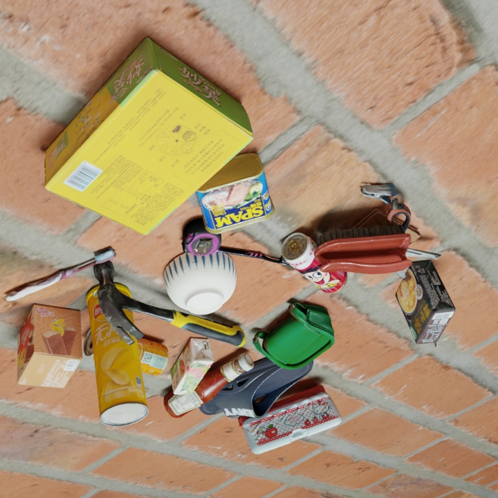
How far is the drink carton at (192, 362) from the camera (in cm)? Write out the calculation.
Opposite edges: (207, 339), (174, 394)
True size ≈ 12.3 cm
Size in the image = √((207 - 174)² + (394 - 339)²) = 64 px
Focal length ≈ 630 px
Distance from the camera = focal length × true size / size in the image = 630 × 12.3 / 64 = 121.1 cm
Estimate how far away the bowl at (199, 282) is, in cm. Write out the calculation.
Opposite edges: (164, 282), (236, 282)
True size ≈ 11.5 cm
Size in the image = 236 - 164 = 72 px
Distance from the camera = focal length × true size / size in the image = 630 × 11.5 / 72 = 100.6 cm
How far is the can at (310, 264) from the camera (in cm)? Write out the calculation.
Opposite edges: (284, 237), (338, 290)
True size ≈ 12.2 cm
Size in the image = √((338 - 284)² + (290 - 237)²) = 76 px
Distance from the camera = focal length × true size / size in the image = 630 × 12.2 / 76 = 101.1 cm
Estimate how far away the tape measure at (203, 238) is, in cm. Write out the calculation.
Opposite edges: (182, 236), (221, 236)
True size ≈ 5.7 cm
Size in the image = 221 - 182 = 39 px
Distance from the camera = focal length × true size / size in the image = 630 × 5.7 / 39 = 92.1 cm
